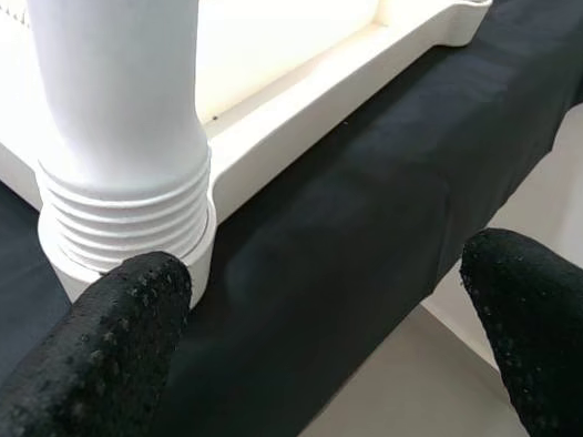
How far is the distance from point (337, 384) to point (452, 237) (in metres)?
0.13

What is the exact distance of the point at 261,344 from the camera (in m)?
0.19

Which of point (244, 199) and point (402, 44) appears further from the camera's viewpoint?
point (402, 44)

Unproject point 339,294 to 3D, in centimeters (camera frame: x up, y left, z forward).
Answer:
(-3.7, -2.4, 22.1)

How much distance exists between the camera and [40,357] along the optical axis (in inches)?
2.48

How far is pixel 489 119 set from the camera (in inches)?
12.73

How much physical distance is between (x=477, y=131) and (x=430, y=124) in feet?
0.13

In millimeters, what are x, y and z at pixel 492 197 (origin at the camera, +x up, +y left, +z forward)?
(15, -153, 340)

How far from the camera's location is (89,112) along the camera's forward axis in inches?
4.14

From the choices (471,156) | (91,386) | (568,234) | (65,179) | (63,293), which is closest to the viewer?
(91,386)

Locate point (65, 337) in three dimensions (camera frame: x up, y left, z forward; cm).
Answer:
(-1.7, 3.3, 6.6)

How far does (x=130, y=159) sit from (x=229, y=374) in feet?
0.34

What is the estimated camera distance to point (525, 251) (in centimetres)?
8.6

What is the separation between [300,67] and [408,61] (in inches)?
3.82

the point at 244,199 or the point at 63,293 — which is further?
the point at 244,199

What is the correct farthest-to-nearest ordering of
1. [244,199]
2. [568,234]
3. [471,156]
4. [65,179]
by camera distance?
[568,234], [471,156], [244,199], [65,179]

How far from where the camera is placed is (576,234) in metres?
0.69

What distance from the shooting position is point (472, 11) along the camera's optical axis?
0.36m

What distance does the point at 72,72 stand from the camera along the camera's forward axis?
0.10 m

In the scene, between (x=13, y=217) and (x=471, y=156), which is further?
(x=471, y=156)

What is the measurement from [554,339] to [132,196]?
9.9 centimetres

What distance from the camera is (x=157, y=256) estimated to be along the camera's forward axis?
0.317ft
